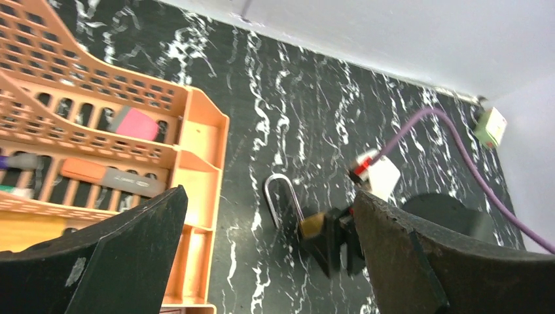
please estimate depth for the point at (433, 132)
Answer in mm. Number only.
682
What's the camera depth reading for the padlock at pixel (313, 224), in mm? Number only.
431
Guess how far the point at (243, 39) is from the lens. Answer in mm. Number only.
524
Distance from camera: which is greater, the point at (244, 95) or the point at (422, 254)?
point at (244, 95)
how much further back is the point at (133, 42) compared to the point at (141, 271)
Answer in mm. Number only.
331
In this picture, how far from the camera is the point at (202, 87), in mm? Number only.
457
Any idea how far the padlock at pixel (313, 224) is from the point at (141, 271), in mm? Number only.
354
